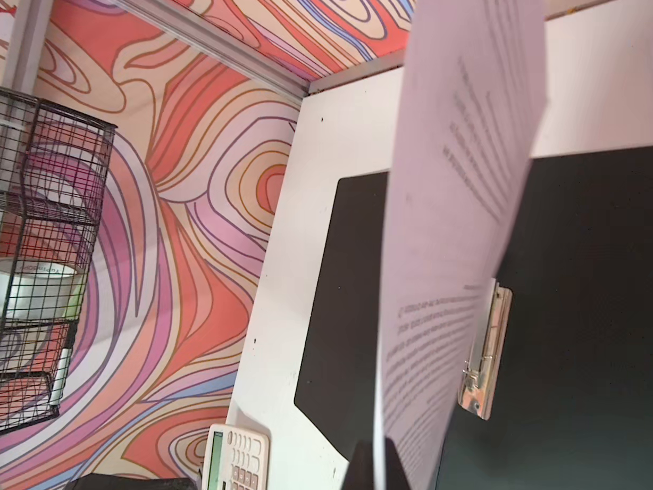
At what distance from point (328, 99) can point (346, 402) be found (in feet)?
1.443

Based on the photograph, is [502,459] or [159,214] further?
[159,214]

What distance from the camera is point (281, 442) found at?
1.695ft

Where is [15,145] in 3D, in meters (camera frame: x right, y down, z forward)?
(-0.402, -0.121, 0.527)

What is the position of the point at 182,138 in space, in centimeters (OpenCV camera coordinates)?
(-24.1, -16.9, 65.3)

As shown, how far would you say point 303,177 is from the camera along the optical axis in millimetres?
616

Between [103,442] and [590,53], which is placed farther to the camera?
[103,442]

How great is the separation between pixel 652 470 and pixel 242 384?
0.592 metres

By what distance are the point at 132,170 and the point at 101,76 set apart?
0.432ft

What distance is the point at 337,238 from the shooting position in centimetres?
49.4

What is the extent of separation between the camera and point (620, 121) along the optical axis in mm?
232

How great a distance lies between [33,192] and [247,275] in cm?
33.6

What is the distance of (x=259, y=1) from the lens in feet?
1.707

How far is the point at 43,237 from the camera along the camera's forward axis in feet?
1.782

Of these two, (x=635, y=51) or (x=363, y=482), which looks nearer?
(x=363, y=482)

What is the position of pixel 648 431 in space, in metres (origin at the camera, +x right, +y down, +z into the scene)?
(0.191, 0.103, 0.186)

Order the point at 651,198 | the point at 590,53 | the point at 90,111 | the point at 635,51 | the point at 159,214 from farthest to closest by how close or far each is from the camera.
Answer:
the point at 159,214 → the point at 90,111 → the point at 590,53 → the point at 635,51 → the point at 651,198

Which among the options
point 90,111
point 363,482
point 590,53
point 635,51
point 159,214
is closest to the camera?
point 363,482

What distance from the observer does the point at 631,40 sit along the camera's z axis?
237 mm

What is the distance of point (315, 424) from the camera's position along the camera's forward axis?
45.4 cm

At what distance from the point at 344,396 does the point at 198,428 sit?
457 mm

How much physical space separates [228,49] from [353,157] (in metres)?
0.307

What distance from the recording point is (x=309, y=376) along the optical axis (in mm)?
483
